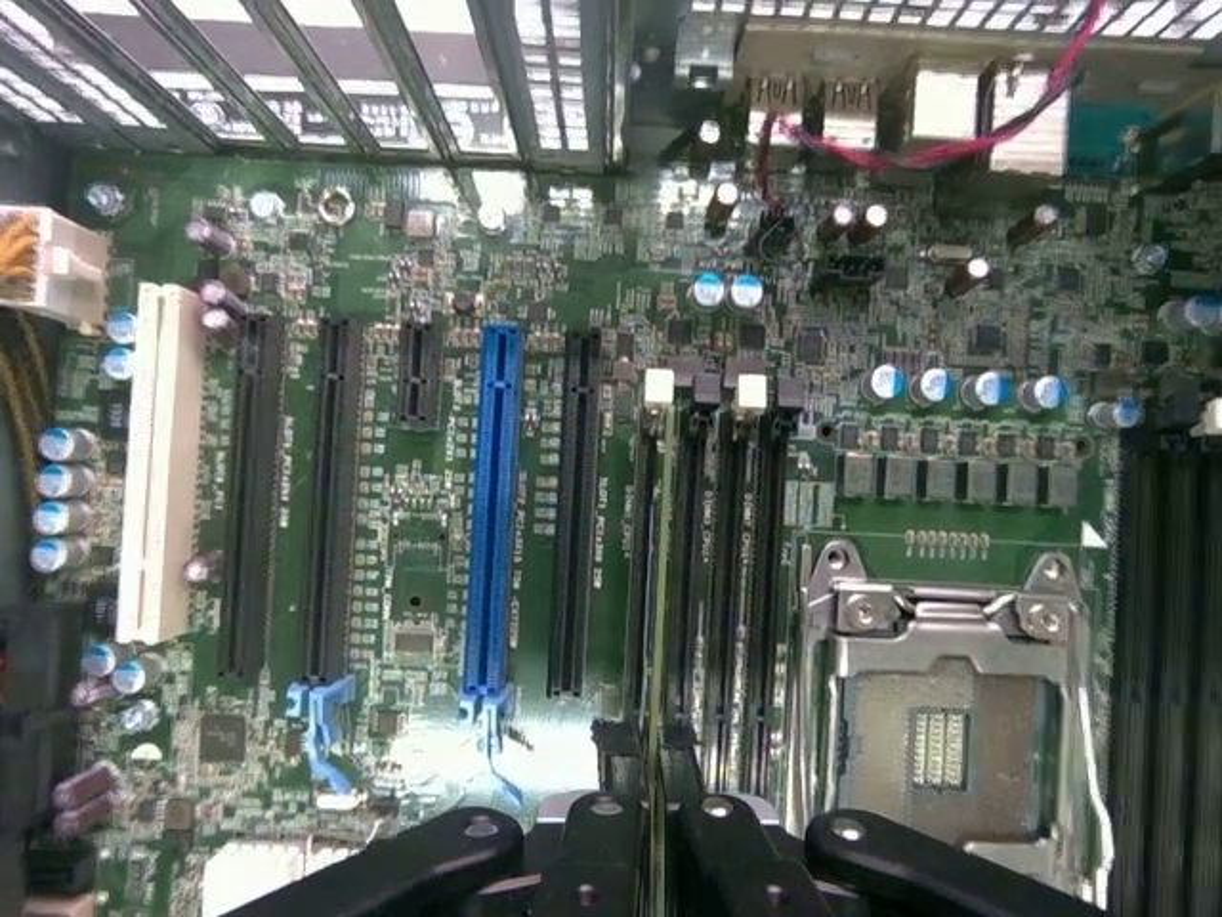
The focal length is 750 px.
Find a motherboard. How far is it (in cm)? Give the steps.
Location: (655, 449)
Opposite edges: (79, 534), (1112, 560)
Size in the image = √((1112 - 79)² + (560 - 534)²) = 1033 px
True size ≈ 26.4 cm
Depth = focal length · true size / size in the image = 750 · 26.4 / 1033 = 19.2 cm
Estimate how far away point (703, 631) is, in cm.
19.0
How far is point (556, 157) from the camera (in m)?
0.186
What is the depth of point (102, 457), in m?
0.190
